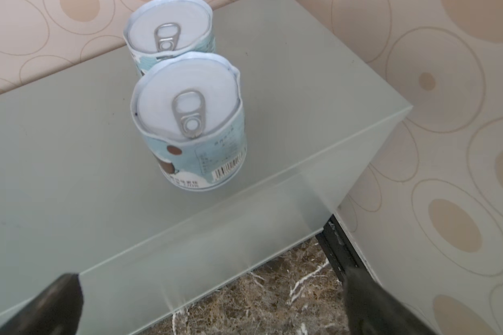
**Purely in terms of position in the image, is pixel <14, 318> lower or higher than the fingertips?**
lower

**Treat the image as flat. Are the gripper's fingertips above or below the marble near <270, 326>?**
above

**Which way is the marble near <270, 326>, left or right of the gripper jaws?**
right

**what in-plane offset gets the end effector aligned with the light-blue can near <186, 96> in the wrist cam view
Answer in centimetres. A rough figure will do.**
1 centimetre to the left and 3 centimetres up

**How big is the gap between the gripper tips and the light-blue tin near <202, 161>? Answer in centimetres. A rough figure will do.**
9 centimetres

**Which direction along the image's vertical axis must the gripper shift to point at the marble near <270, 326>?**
down

